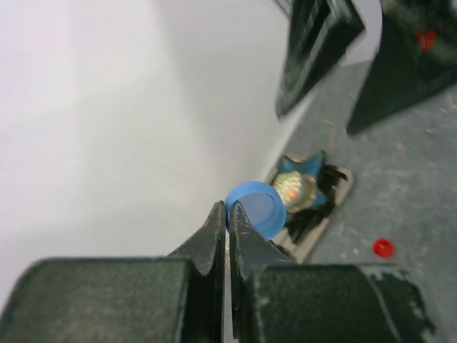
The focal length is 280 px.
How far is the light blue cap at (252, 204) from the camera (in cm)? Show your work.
Actual size ~ 3.4 cm
Endpoints: (229, 193), (285, 220)
Size in the image = sqrt((285 - 229)**2 + (220 - 193)**2) = 62 px
Distance = focal length * actual size / size in the image = 280 * 3.4 / 62 = 15.4 cm
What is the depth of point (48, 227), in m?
0.599
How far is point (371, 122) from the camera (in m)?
0.222
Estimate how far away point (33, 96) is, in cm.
55.5
